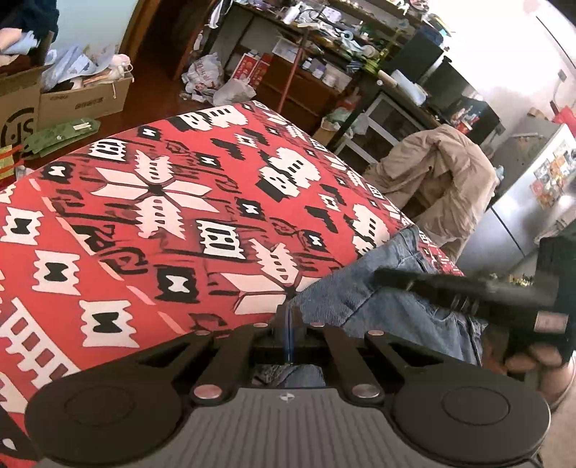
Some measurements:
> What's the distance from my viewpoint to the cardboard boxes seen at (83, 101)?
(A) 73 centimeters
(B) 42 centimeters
(A)
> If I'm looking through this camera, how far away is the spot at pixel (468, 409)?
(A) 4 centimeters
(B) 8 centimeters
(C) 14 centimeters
(A)
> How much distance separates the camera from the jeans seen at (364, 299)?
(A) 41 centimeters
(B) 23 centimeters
(B)
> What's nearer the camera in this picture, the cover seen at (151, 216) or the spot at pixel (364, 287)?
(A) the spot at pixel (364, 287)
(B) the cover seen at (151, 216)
(B)
